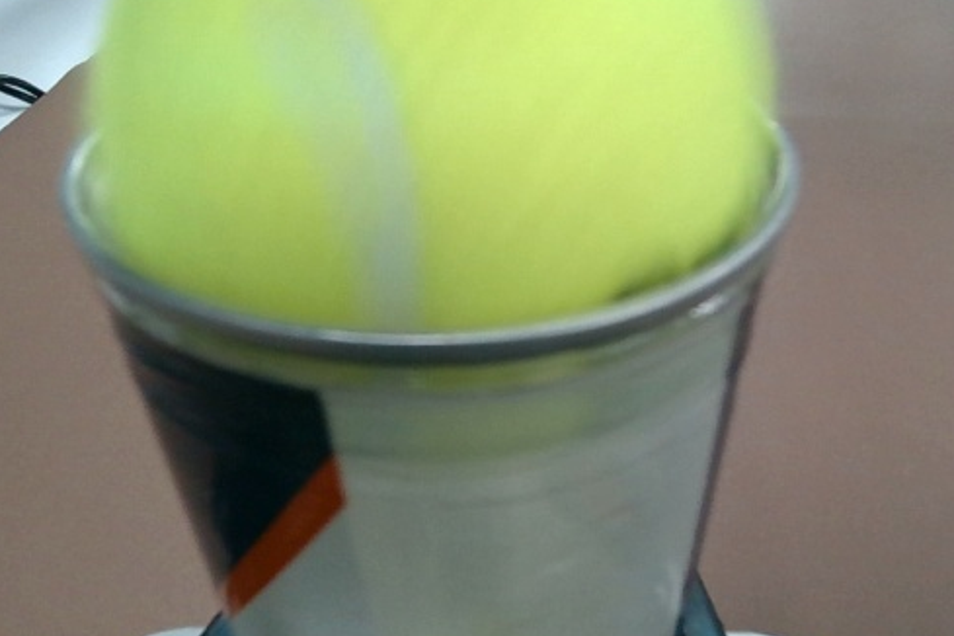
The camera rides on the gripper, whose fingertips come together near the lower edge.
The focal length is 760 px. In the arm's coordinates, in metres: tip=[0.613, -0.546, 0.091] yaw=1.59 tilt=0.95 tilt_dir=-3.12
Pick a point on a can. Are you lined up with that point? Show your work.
Can: at (478, 568)
Where the gripper would land if it went straight down: (477, 608)
Offset right in the picture ≈ 0.005 m
Offset up in the picture ≈ -0.036 m (measured parallel to the ground, though from here the point appears above the landing spot)
Picture right, in the arm's axes = (cos(yaw), sin(yaw)) = (cos(1.59), sin(1.59)) = (-0.019, 1.000)
Picture up, in the arm's axes = (-sin(yaw), cos(yaw)) = (-1.000, -0.019)
Move = offset right · picture right + offset up · picture up = 0.005 · (-0.019, 1.000) + (-0.036) · (-1.000, -0.019) = (0.036, 0.006) m
Goal = tip + move = (0.613, -0.546) + (0.036, 0.006) = (0.649, -0.540) m
Distance to move = √(0.036² + 0.006²) = 0.036 m
Lined up (within 0.02 m)? 0.036 ≥ 0.02, so no
